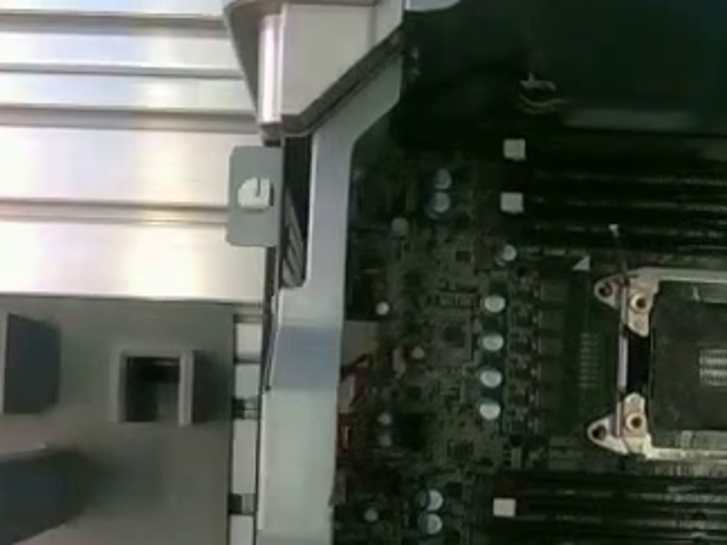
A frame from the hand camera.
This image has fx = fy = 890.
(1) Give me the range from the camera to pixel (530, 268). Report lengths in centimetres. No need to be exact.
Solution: 36
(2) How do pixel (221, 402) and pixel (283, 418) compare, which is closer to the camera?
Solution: pixel (283, 418)
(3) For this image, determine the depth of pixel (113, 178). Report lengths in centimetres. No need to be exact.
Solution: 38
